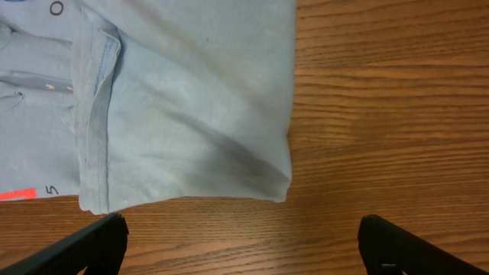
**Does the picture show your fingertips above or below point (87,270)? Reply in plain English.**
The fingertips appear above point (87,270) in the picture.

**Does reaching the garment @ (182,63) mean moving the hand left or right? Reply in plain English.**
With the gripper as reference, the garment @ (182,63) sits to the left.

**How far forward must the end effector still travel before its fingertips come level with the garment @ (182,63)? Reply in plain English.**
The approach-axis offset between the TCP and the garment @ (182,63) is 16.3 cm.

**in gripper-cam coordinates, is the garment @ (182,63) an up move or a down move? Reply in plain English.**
In image space, the end effector points at the garment @ (182,63) after moving up.

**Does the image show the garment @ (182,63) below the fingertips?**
No.

